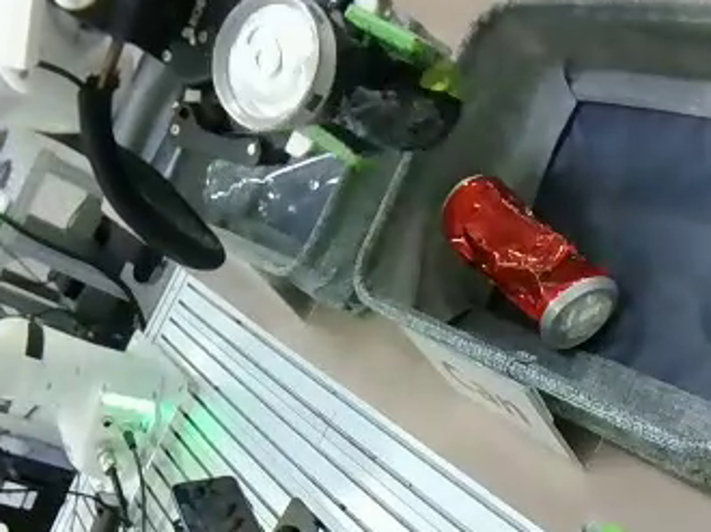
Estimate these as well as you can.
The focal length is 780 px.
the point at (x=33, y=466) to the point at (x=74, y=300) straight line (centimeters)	54
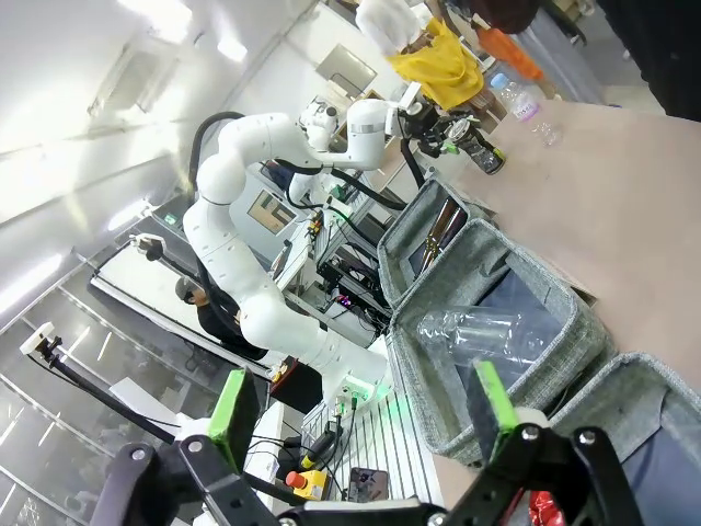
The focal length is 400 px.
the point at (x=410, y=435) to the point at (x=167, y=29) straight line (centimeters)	282
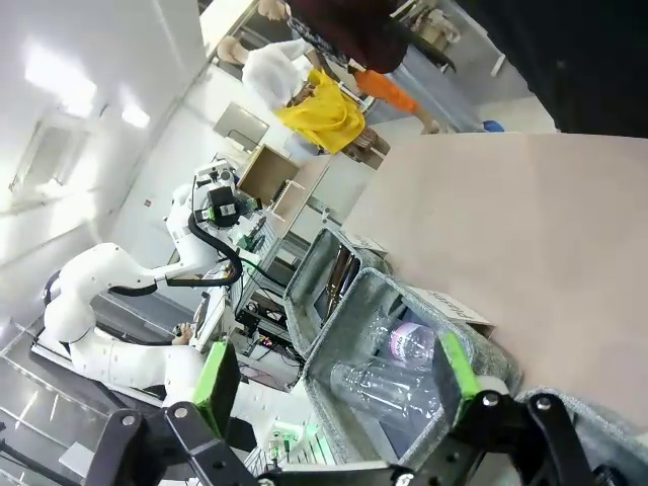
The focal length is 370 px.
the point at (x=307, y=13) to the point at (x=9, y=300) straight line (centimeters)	354
